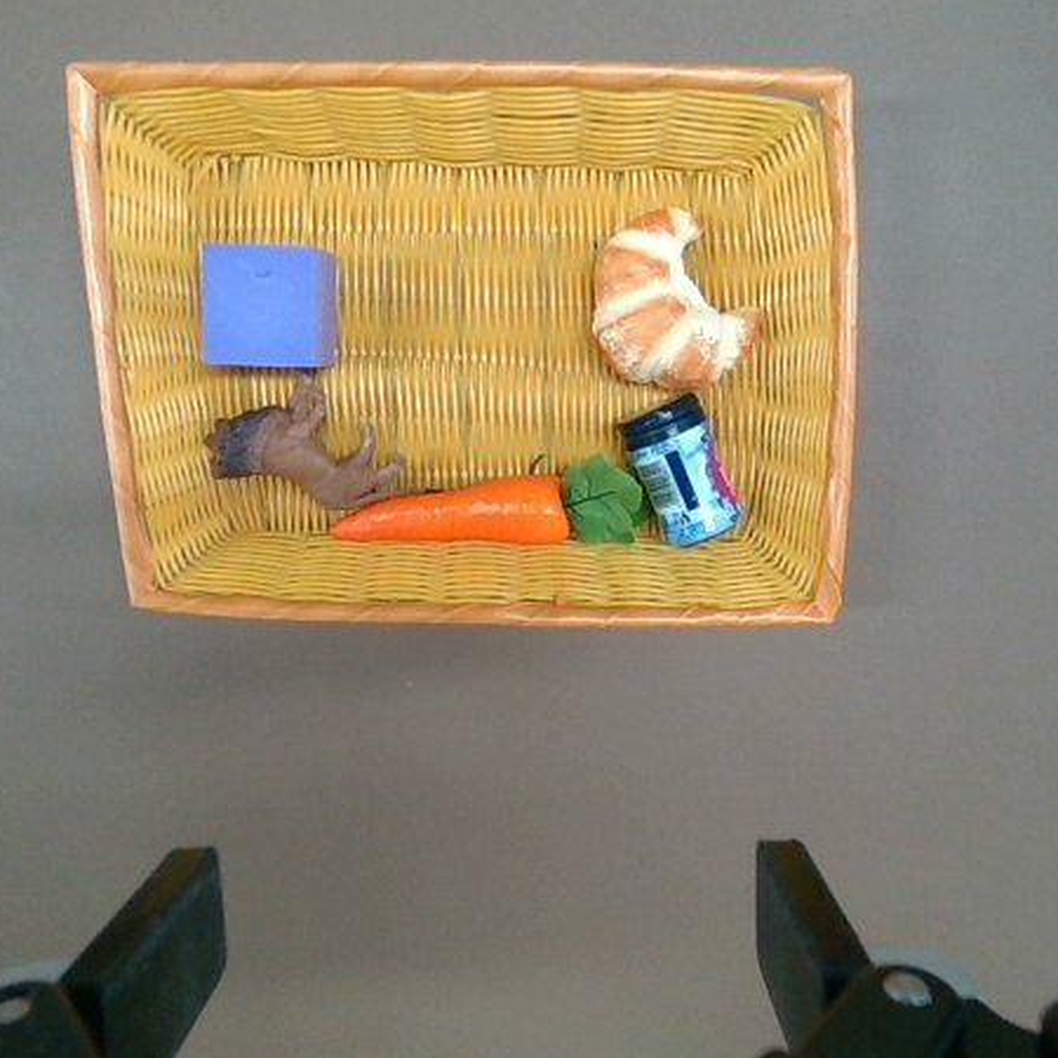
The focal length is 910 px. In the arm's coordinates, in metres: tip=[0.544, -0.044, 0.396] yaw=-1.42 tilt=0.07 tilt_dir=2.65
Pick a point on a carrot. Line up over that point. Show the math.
Carrot: pixel (518, 509)
Where the gripper would land: (554, 524)
Gap right in the picture ~ -0.020 m
Gap up in the picture ~ 0.008 m
Picture right, in the arm's axes = (cos(yaw), sin(yaw)) = (cos(-1.42), sin(-1.42)) = (0.150, -0.989)
Picture up, in the arm's axes = (-sin(yaw), cos(yaw)) = (0.989, 0.150)
Move = gap right * picture right + gap up * picture up = -0.020 * (0.150, -0.989) + 0.008 * (0.989, 0.150) = (0.005, 0.021) m
Goal = tip + move = (0.544, -0.044) + (0.005, 0.021) = (0.549, -0.023) m
Distance to move = sqrt(0.005**2 + 0.021**2) = 0.022 m
Lined up before the move (within 0.02 m)? 0.022 >= 0.02, so no
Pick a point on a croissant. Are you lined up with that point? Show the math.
Croissant: pixel (659, 332)
Where the gripper would land: (554, 524)
Gap right in the picture ~ 0.057 m
Gap up in the picture ~ 0.105 m
Picture right, in the arm's axes = (cos(yaw), sin(yaw)) = (cos(-1.42), sin(-1.42)) = (0.150, -0.989)
Picture up, in the arm's axes = (-sin(yaw), cos(yaw)) = (0.989, 0.150)
Move = gap right * picture right + gap up * picture up = 0.057 * (0.150, -0.989) + 0.105 * (0.989, 0.150) = (0.112, -0.041) m
Goal = tip + move = (0.544, -0.044) + (0.112, -0.041) = (0.656, -0.085) m
Distance to move = sqrt(0.112**2 + (-0.041)**2) = 0.119 m
Lined up (within 0.02 m)? 0.119 >= 0.02, so no
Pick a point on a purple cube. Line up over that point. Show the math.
Purple cube: pixel (269, 292)
Where the gripper would land: (554, 524)
Gap right in the picture ~ -0.145 m
Gap up in the picture ~ 0.127 m
Picture right, in the arm's axes = (cos(yaw), sin(yaw)) = (cos(-1.42), sin(-1.42)) = (0.150, -0.989)
Picture up, in the arm's axes = (-sin(yaw), cos(yaw)) = (0.989, 0.150)
Move = gap right * picture right + gap up * picture up = -0.145 * (0.150, -0.989) + 0.127 * (0.989, 0.150) = (0.104, 0.162) m
Goal = tip + move = (0.544, -0.044) + (0.104, 0.162) = (0.648, 0.118) m
Distance to move = sqrt(0.104**2 + 0.162**2) = 0.193 m
Lined up before the move (within 0.02 m)? 0.193 >= 0.02, so no
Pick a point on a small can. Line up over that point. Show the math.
Small can: pixel (671, 440)
Where the gripper would land: (554, 524)
Gap right in the picture ~ 0.064 m
Gap up in the picture ~ 0.047 m
Picture right, in the arm's axes = (cos(yaw), sin(yaw)) = (cos(-1.42), sin(-1.42)) = (0.150, -0.989)
Picture up, in the arm's axes = (-sin(yaw), cos(yaw)) = (0.989, 0.150)
Move = gap right * picture right + gap up * picture up = 0.064 * (0.150, -0.989) + 0.047 * (0.989, 0.150) = (0.056, -0.056) m
Goal = tip + move = (0.544, -0.044) + (0.056, -0.056) = (0.600, -0.100) m
Distance to move = sqrt(0.056**2 + (-0.056)**2) = 0.079 m
Lined up before the move (within 0.02 m)? 0.079 >= 0.02, so no
